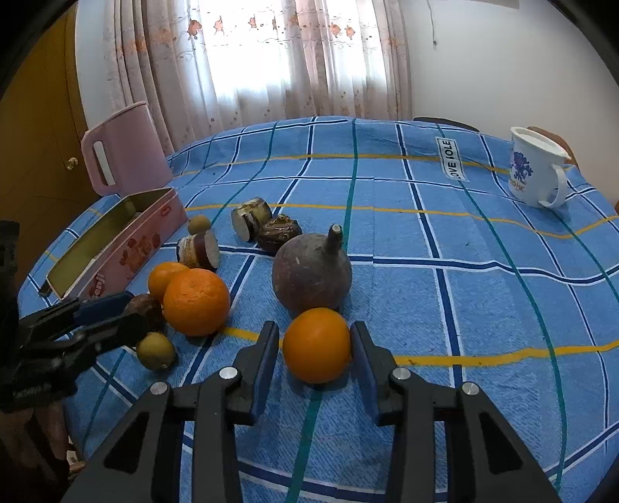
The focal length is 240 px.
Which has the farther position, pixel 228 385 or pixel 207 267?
pixel 207 267

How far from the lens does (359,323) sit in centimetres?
11.3

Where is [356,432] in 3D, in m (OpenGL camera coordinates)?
(0.021, -0.079, -0.092)

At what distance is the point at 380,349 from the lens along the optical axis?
9.5 cm

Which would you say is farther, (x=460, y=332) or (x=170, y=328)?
(x=170, y=328)

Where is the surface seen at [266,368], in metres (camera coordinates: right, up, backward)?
(-0.018, -0.041, -0.087)

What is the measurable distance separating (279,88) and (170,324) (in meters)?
1.426

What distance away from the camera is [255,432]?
98 mm

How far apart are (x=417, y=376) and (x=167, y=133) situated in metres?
1.216

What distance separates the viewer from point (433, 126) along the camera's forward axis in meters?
0.323

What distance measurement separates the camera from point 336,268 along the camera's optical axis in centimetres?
13.0

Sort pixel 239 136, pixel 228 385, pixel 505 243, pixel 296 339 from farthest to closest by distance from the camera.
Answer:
pixel 239 136 → pixel 505 243 → pixel 296 339 → pixel 228 385

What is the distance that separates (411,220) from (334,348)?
0.161 metres

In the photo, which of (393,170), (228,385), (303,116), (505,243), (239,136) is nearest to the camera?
(228,385)

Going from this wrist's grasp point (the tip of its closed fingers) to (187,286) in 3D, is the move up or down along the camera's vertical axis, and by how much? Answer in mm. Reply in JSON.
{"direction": "up", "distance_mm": 23}

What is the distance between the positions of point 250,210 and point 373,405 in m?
0.187

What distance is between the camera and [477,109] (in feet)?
4.717

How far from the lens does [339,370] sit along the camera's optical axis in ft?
0.341

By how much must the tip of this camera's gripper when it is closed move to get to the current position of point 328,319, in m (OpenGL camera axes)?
(0.007, 0.011, 0.020)

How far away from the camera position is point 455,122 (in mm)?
1553

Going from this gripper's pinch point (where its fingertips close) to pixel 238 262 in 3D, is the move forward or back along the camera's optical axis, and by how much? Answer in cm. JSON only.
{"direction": "forward", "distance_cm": 7.1}

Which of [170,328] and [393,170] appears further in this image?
[393,170]

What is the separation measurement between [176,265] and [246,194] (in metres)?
0.166

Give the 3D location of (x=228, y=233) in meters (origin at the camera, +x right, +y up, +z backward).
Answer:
(-0.088, 0.034, -0.238)

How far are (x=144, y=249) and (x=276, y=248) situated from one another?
16.4 cm

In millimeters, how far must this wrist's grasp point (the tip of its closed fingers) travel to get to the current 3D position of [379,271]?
72

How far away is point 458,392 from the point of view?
0.209 feet
